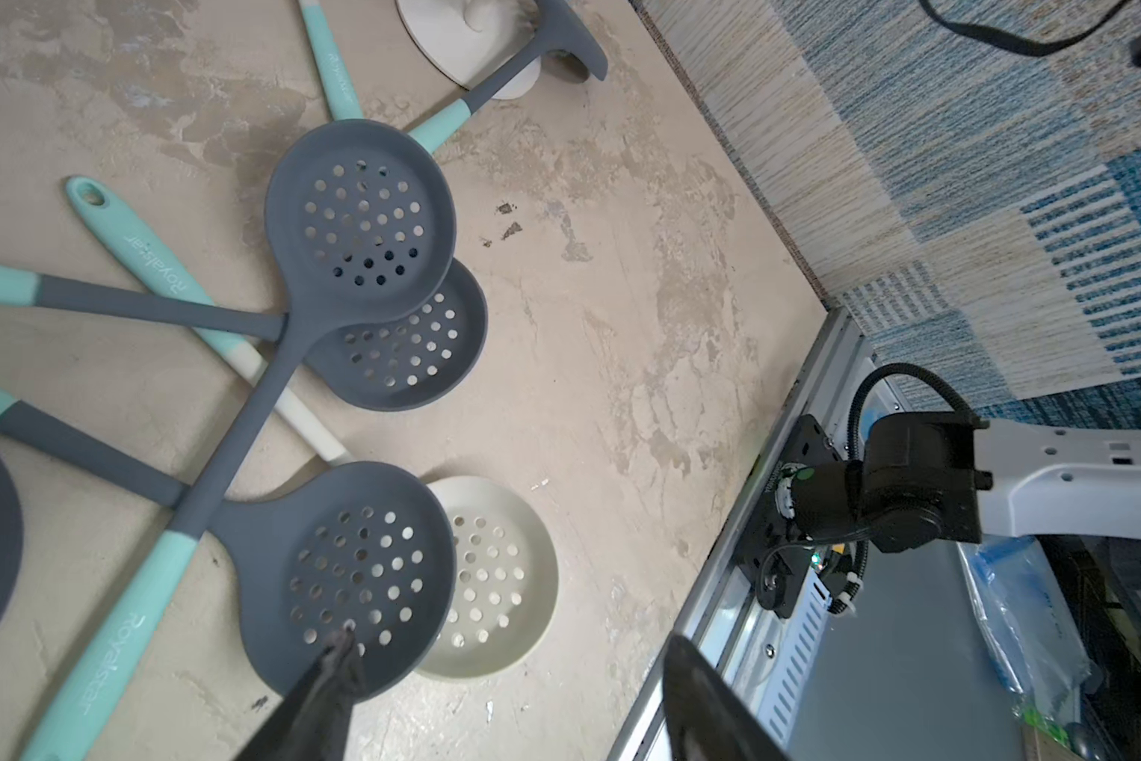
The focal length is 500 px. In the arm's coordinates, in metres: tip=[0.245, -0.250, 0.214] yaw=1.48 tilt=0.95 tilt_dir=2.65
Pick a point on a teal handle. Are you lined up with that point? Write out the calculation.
Teal handle: pixel (70, 726)
Spot straight below the gripper: (332, 615)
Gap right in the image ≈ -0.091 m
Gap up in the image ≈ -0.035 m
Image right, in the arm's axes = (cos(yaw), sin(yaw)) = (cos(1.48), sin(1.48)) = (0.091, 0.996)
Image up, in the arm's axes = (-sin(yaw), cos(yaw)) = (-0.996, 0.091)
Move = gap right · image right + gap up · image up = -0.091 · (0.091, 0.996) + (-0.035) · (-0.996, 0.091) = (0.027, -0.094) m
Target = tip + move = (0.245, -0.250) + (0.027, -0.094) = (0.272, -0.344) m
Distance to move = √(0.027² + (-0.094)²) = 0.098 m
Lined up (within 0.02 m)? 0.098 ≥ 0.02, so no
